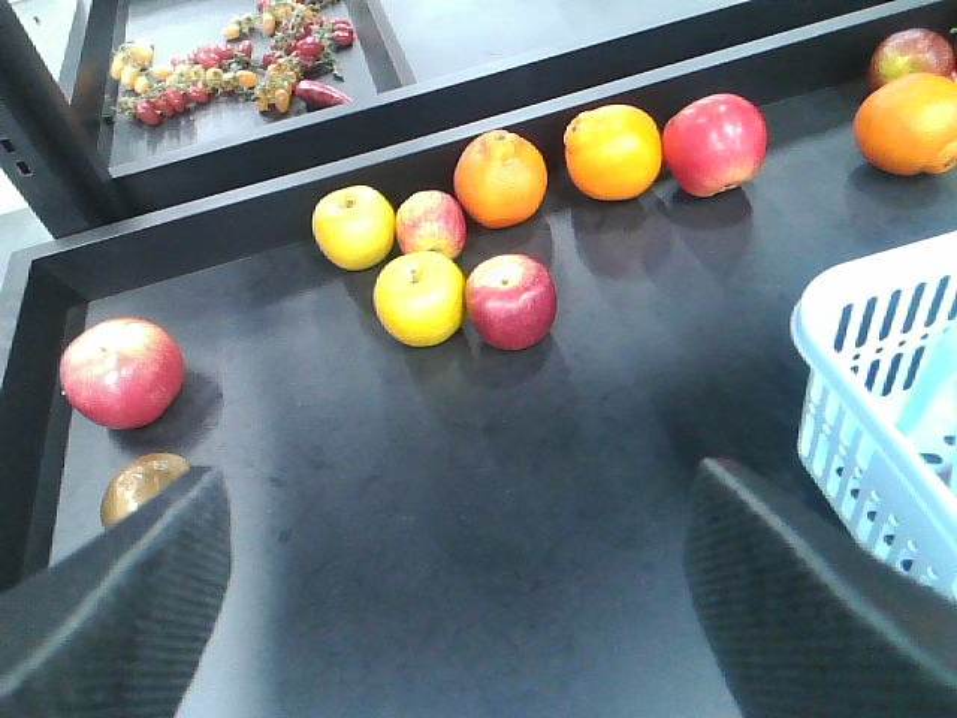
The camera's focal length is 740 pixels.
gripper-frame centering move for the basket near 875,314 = Right 10 inches, down 4 inches.
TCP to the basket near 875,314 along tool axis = 13 inches.
